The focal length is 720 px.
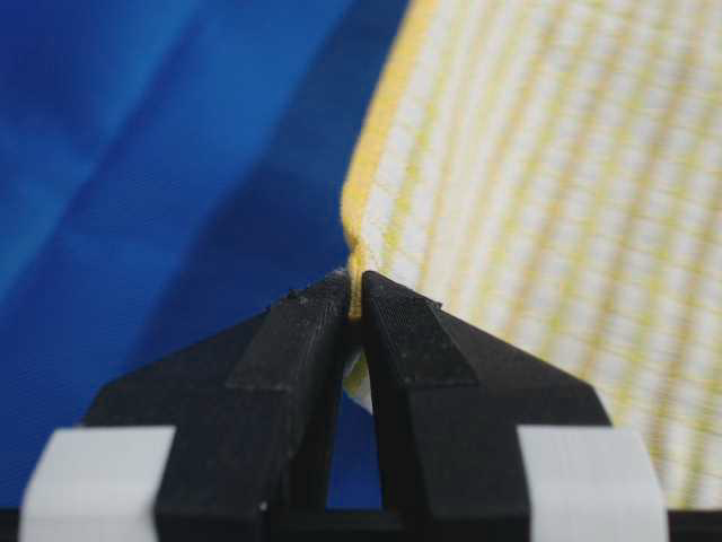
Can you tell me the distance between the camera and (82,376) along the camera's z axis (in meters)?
0.214

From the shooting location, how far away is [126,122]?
0.819 feet

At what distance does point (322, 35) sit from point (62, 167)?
0.105 metres

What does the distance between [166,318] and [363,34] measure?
12.9 centimetres

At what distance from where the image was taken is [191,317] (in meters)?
0.222

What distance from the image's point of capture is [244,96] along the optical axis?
0.257 metres

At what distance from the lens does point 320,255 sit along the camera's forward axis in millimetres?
233

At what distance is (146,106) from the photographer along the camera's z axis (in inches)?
9.95

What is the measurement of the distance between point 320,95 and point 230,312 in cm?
8.7

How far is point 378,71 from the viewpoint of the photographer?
0.263 metres

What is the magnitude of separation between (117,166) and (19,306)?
5.6 centimetres

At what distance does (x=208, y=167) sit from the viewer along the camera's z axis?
0.800 feet

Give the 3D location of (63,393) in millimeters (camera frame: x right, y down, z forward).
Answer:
(-84, 38, 212)

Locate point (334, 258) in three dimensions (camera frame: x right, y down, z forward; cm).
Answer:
(-0.4, -0.3, 23.3)

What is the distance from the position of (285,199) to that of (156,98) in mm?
62

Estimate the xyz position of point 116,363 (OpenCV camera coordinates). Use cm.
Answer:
(-7.0, 2.9, 21.6)

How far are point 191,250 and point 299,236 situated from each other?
0.035m

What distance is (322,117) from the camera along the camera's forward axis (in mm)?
254
